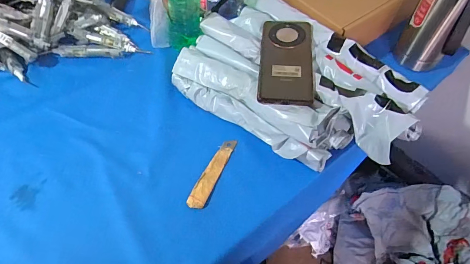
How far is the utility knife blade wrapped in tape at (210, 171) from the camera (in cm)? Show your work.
Opposite edges: (229, 140), (192, 208)
Physical span parallel to the image plane ≈ 10.6 cm
Span in pixels = √((229 − 192)² + (208 − 140)²) = 77 px
Focal length ≈ 320 px
Depth = focal length × physical span ÷ span in pixels = 320 × 10.6 ÷ 77 = 44.1 cm
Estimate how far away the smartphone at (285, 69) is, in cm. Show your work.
Opposite edges: (285, 21), (285, 104)
Physical span parallel to the image plane ≈ 12.3 cm
Span in pixels = 104 − 21 = 83 px
Depth = focal length × physical span ÷ span in pixels = 320 × 12.3 ÷ 83 = 47.4 cm
